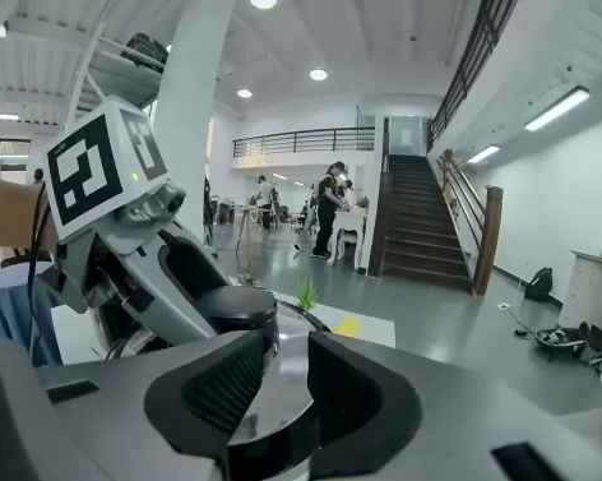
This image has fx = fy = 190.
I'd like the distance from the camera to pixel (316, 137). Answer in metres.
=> 6.047 metres
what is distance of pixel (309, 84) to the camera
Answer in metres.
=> 5.598 metres
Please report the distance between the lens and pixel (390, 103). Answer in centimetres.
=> 537.6 centimetres
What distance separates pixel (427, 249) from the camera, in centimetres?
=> 255.3 centimetres
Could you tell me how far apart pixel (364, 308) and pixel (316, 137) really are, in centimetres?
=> 602.1 centimetres
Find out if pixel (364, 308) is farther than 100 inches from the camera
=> no
